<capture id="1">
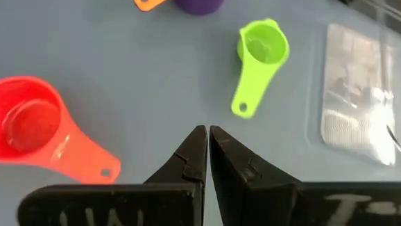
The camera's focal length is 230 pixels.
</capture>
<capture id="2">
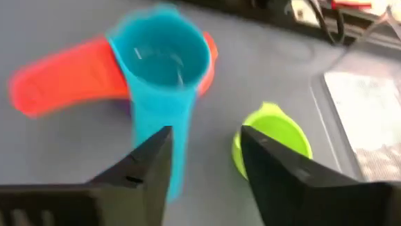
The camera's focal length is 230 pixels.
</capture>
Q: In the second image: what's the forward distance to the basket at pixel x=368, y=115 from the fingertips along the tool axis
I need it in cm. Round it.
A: Something like 15 cm.
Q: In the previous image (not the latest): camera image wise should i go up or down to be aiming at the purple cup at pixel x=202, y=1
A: The gripper should go up.
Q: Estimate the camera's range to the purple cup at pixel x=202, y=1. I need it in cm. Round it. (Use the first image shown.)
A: The depth is 29 cm.
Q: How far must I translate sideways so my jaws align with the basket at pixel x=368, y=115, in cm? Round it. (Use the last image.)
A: Roughly 21 cm right for the basket at pixel x=368, y=115.
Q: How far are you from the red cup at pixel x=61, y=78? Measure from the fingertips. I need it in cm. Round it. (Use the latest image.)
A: My estimate: 11 cm.
